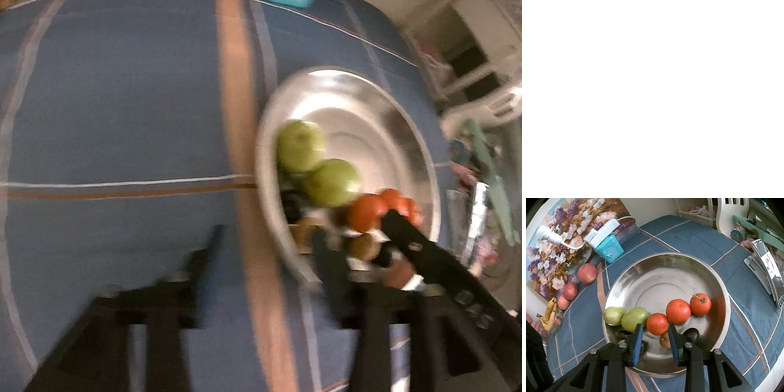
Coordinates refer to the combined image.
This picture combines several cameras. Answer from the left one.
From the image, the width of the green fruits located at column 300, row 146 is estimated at 3.5cm.
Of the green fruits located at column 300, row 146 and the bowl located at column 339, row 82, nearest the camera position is the green fruits.
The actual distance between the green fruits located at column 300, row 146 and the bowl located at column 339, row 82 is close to 11.3cm.
